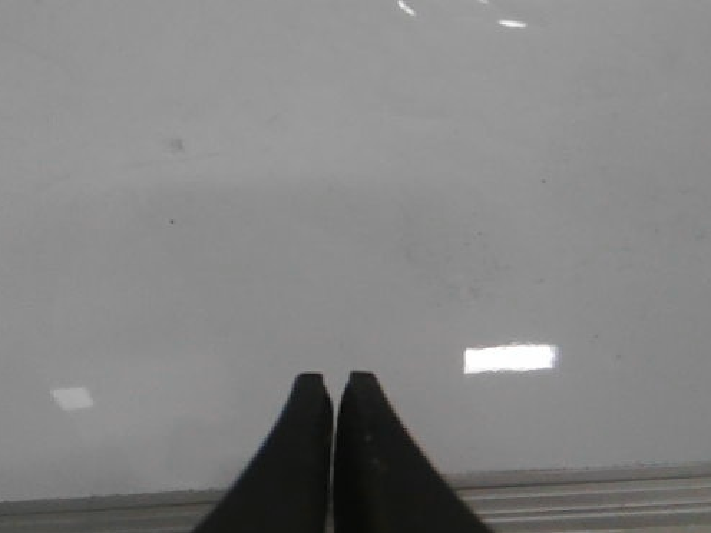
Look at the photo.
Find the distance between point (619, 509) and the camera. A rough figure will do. 6 inches.
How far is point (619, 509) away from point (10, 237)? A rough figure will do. 6 inches.
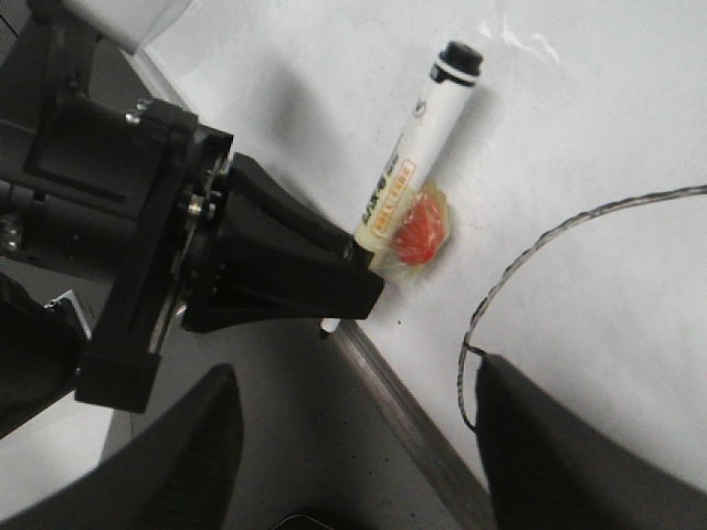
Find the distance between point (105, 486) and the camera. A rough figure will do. 3 inches.
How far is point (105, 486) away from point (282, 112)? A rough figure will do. 10 inches.
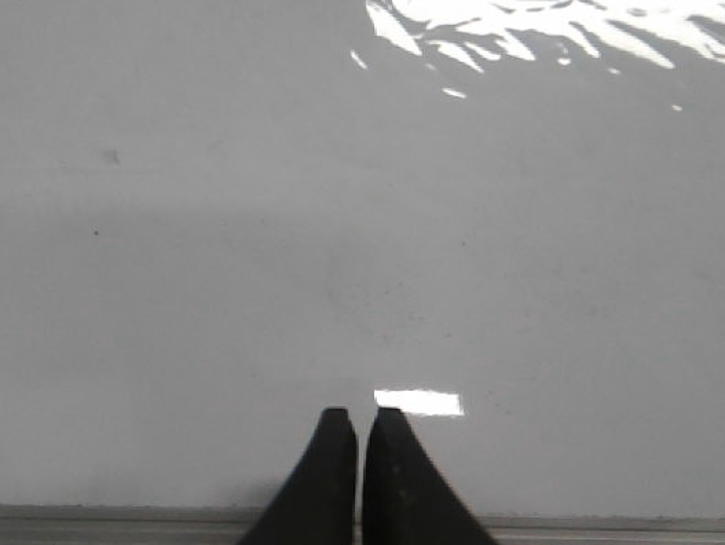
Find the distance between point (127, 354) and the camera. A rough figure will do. 6 inches.
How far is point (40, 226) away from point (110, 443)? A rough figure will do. 2 inches.
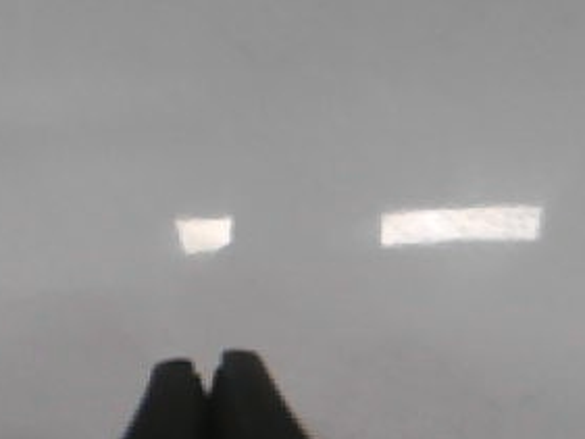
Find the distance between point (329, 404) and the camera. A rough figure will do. 6 inches.
